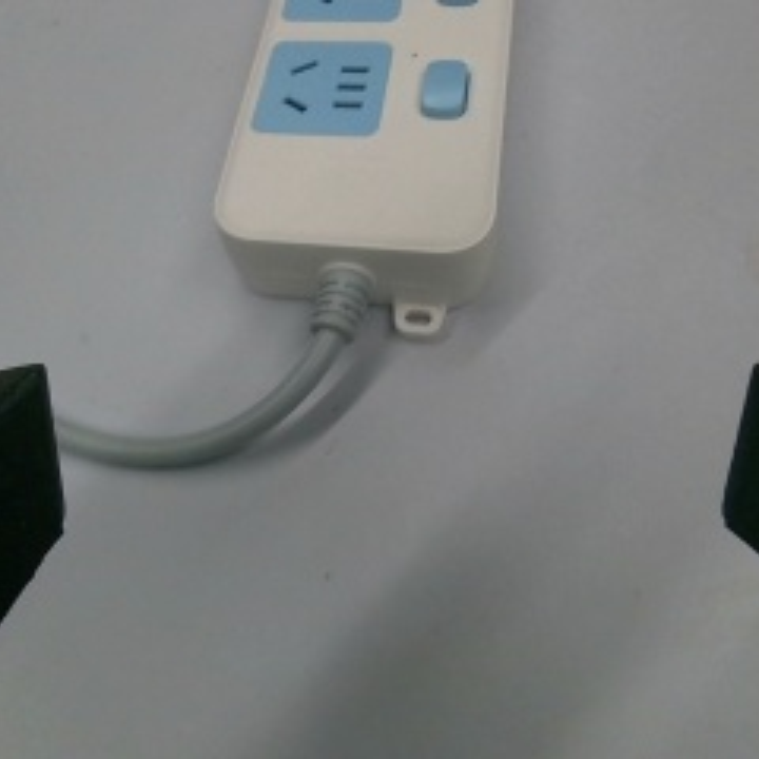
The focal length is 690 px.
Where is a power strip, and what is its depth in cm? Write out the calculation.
Location: (362, 166)
Opposite edges: (233, 151), (497, 172)
Span in pixels = sqrt((497 - 233)^2 + (172 - 151)^2) = 265 px
True span: about 6.8 cm
Depth = focal length * true span / span in pixels = 690 * 6.8 / 265 = 17.7 cm
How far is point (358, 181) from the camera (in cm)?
17.2
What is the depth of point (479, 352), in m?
0.18
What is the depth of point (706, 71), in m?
0.21
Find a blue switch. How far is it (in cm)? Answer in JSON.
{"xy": [447, 86], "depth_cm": 17.8}
